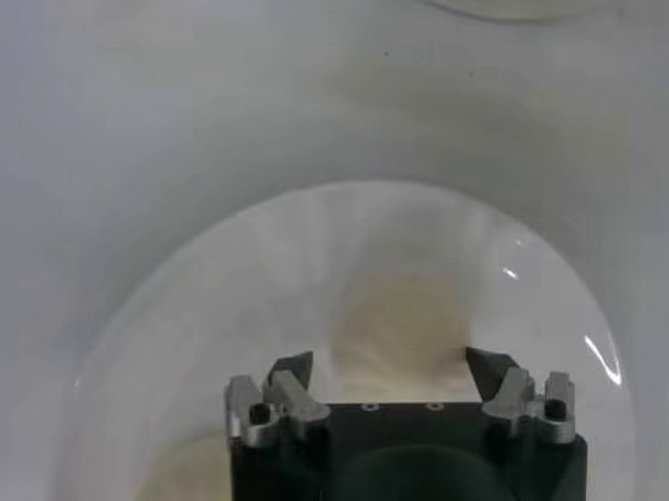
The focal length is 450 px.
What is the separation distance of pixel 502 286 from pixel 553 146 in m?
0.094

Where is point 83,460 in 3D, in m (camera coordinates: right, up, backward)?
(-0.120, -0.101, -0.222)

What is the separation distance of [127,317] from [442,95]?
0.201m

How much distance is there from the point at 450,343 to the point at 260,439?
0.138 meters

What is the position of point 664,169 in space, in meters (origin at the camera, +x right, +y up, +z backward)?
(0.213, 0.053, -0.273)

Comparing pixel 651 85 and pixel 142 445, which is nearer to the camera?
pixel 142 445

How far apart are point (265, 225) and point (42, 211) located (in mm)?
111

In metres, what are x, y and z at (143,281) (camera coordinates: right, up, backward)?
(-0.098, -0.016, -0.239)

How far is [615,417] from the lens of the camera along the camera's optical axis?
252 mm

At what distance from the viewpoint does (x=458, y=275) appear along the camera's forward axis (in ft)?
0.805

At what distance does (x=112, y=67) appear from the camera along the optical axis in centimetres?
23.3

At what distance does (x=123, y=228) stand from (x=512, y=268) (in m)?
0.207

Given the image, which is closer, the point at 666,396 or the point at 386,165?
the point at 386,165

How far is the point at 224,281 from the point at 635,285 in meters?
0.253

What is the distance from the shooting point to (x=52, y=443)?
0.237 meters

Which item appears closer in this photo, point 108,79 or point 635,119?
point 108,79

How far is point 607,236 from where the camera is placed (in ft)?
0.885

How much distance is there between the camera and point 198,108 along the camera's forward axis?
0.238 meters

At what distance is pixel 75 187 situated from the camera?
9.18 inches

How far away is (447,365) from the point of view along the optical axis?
0.821ft

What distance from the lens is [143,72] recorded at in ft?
0.769
